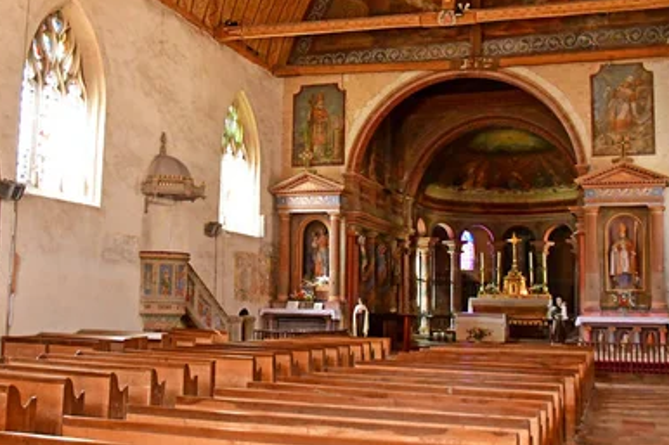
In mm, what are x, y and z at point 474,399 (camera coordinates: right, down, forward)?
(847, 1071, 5017)

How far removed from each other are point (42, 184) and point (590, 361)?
827cm

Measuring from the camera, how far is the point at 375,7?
18.6 meters

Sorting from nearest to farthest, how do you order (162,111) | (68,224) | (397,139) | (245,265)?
(68,224) → (162,111) → (245,265) → (397,139)

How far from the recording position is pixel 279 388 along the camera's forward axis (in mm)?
5320

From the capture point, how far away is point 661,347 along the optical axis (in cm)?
1585

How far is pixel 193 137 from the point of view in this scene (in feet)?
50.7

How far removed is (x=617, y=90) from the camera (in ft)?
56.6

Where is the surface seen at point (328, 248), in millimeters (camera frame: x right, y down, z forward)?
(-138, 587, 18618)

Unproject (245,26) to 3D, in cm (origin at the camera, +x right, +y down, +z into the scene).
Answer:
(-180, -395, 1630)

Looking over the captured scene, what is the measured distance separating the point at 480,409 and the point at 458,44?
48.0 ft

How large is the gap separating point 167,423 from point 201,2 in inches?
519

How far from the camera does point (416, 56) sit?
18376 millimetres

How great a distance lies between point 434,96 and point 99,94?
12344 mm

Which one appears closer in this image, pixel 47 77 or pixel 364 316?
pixel 47 77

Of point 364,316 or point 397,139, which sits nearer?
point 364,316

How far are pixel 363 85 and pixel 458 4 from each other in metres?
2.84

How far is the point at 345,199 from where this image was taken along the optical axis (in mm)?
18529

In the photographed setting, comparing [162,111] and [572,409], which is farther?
[162,111]

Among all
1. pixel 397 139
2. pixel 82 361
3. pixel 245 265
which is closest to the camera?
pixel 82 361

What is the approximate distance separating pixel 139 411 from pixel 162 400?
2.10 metres

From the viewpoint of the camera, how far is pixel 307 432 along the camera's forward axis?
12.3 feet

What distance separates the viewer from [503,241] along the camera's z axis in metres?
29.2
